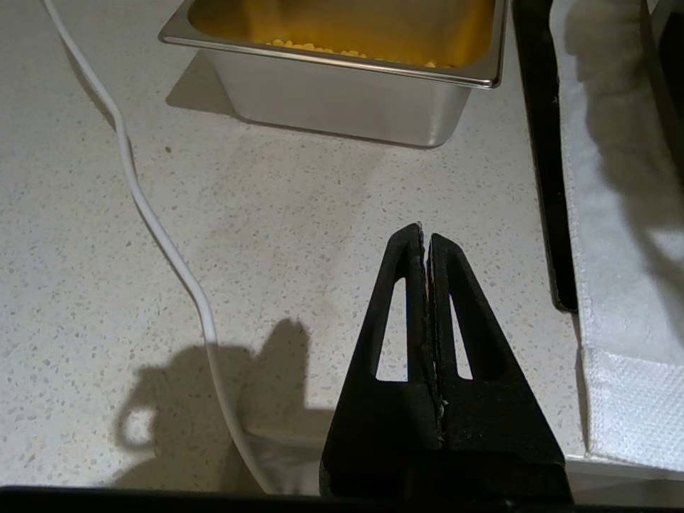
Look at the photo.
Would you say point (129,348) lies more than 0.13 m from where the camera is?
Yes.

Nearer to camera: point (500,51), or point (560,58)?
Measured from the camera, the closer of point (500,51) and point (560,58) is point (500,51).

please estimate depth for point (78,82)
Judging by eye, point (78,82) is 0.452 m from the camera.

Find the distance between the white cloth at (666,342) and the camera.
Judging by eye, the white cloth at (666,342) is 0.298 m from the camera.

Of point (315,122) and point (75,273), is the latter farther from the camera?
No.

